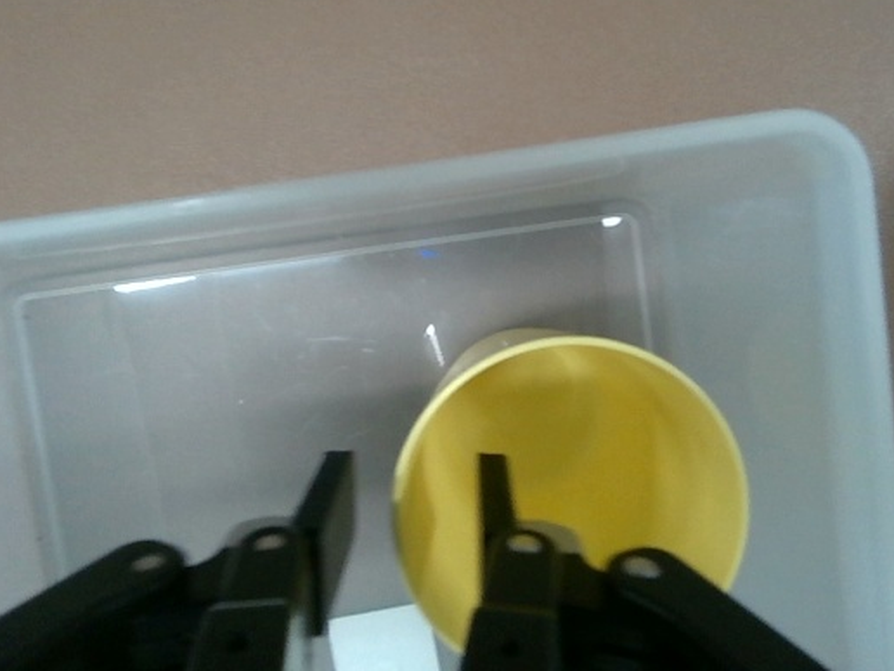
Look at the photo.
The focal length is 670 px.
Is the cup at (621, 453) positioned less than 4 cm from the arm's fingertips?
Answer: no
